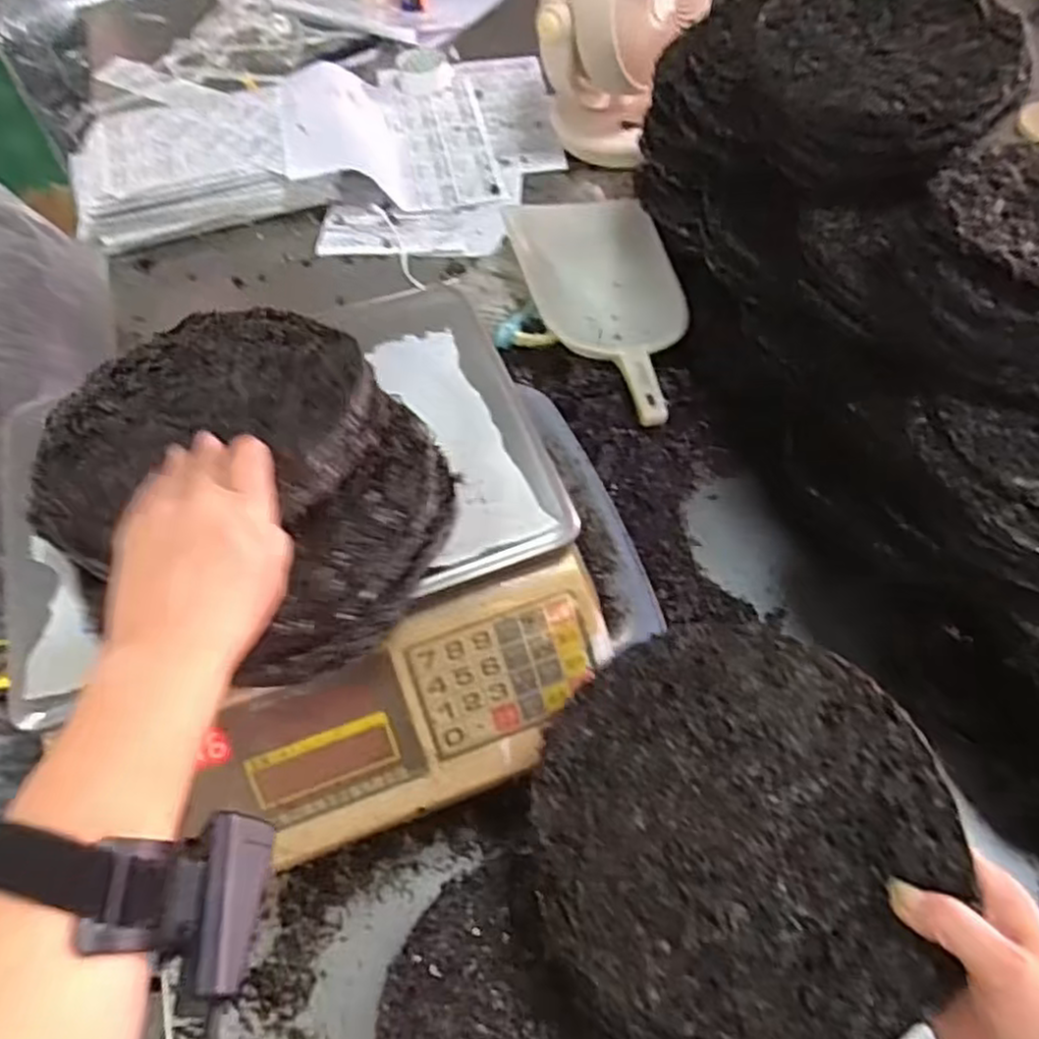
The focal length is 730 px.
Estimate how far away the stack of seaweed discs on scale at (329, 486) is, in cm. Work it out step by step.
Edge pixels: (29, 496), (455, 496)
Real size ≈ 23.9 cm
Size in the image = 455 − 29 = 426 px
Distance from the camera = focal length × real size ÷ size in the image = 730 × 23.9 ÷ 426 = 41.0 cm
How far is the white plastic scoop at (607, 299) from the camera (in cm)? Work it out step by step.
Edge pixels: (565, 203), (664, 424)
Real size ≈ 27.9 cm
Size in the image = √((664 − 565)² + (424 − 203)²) = 242 px
Distance from the camera = focal length × real size ÷ size in the image = 730 × 27.9 ÷ 242 = 84.2 cm
